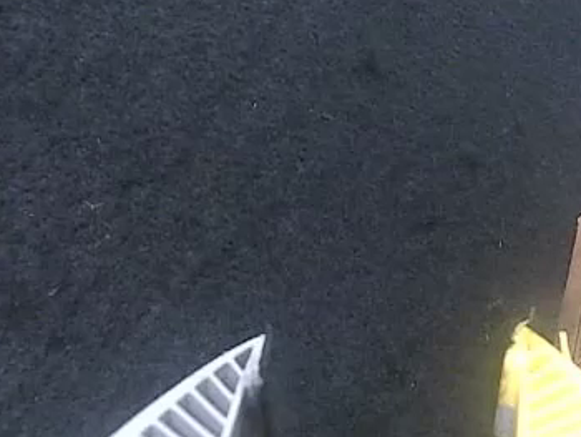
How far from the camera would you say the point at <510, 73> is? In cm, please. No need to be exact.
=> around 28 cm
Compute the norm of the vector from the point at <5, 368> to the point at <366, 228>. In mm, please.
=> around 101 mm
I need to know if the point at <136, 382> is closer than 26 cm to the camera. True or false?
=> true
